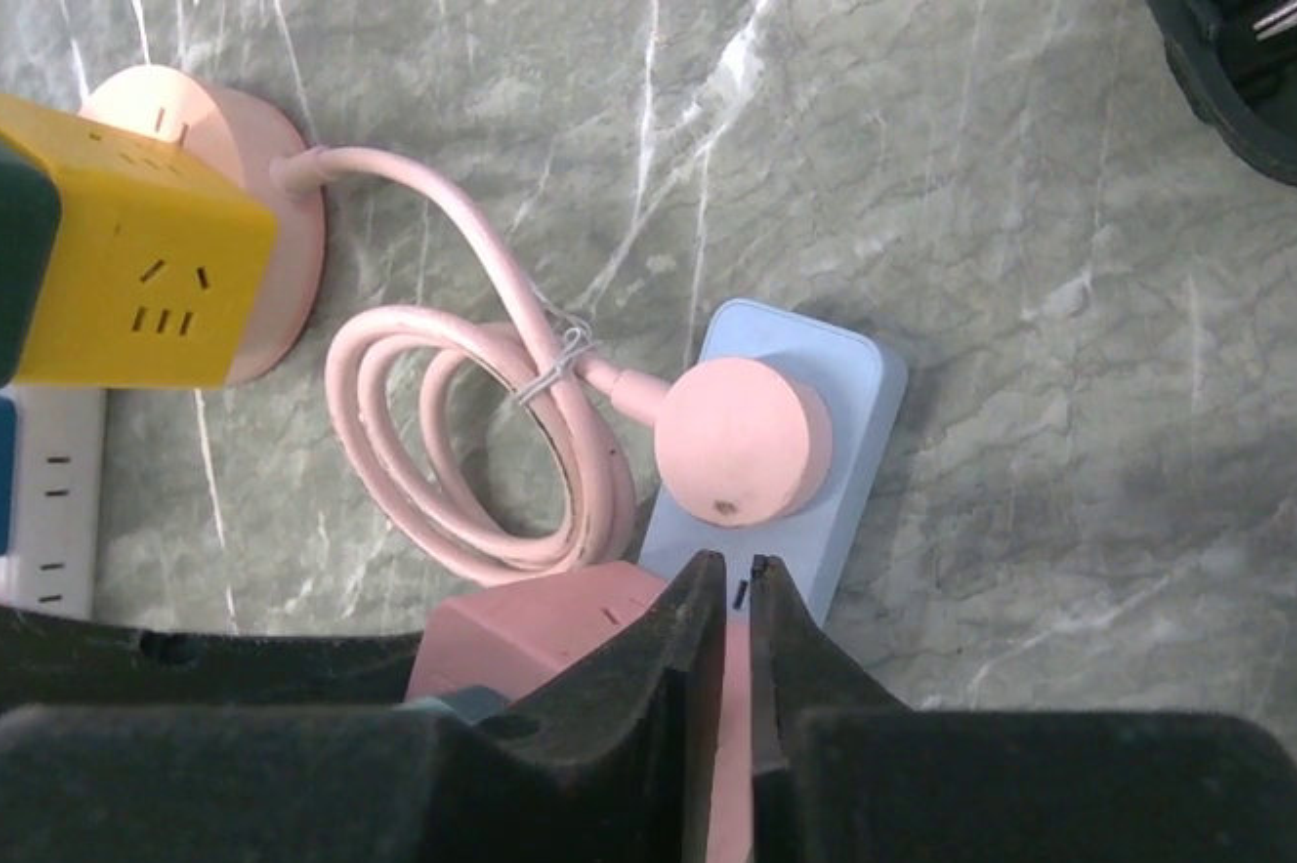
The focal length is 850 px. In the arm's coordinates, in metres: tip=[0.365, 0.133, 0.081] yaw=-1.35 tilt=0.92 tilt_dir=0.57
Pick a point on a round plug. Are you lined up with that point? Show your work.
Round plug: at (745, 442)
Spot straight below the gripper: (865, 532)
Offset right in the image ≈ -0.010 m
Offset up in the image ≈ 0.023 m
Image right, in the arm's axes = (cos(yaw), sin(yaw)) = (cos(-1.35), sin(-1.35)) = (0.219, -0.976)
Image up, in the arm's axes = (-sin(yaw), cos(yaw)) = (0.976, 0.219)
Move = offset right × image right + offset up × image up = -0.010 × (0.219, -0.976) + 0.023 × (0.976, 0.219) = (0.020, 0.015) m
Target = tip + move = (0.365, 0.133) + (0.020, 0.015) = (0.385, 0.148) m
Distance to move = √(0.020² + 0.015²) = 0.025 m
Lined up (within 0.02 m)? 0.025 ≥ 0.02, so no
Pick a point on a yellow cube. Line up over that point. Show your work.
Yellow cube: at (139, 256)
Spot straight below the gripper: (865, 532)
Offset right in the image ≈ -0.172 m
Offset up in the image ≈ 0.072 m
Image right, in the arm's axes = (cos(yaw), sin(yaw)) = (cos(-1.35), sin(-1.35)) = (0.219, -0.976)
Image up, in the arm's axes = (-sin(yaw), cos(yaw)) = (0.976, 0.219)
Move = offset right × image right + offset up × image up = -0.172 × (0.219, -0.976) + 0.072 × (0.976, 0.219) = (0.033, 0.184) m
Target = tip + move = (0.365, 0.133) + (0.033, 0.184) = (0.398, 0.317) m
Distance to move = √(0.033² + 0.184²) = 0.187 m
Already lined up (within 0.02 m)? 0.187 ≥ 0.02, so no
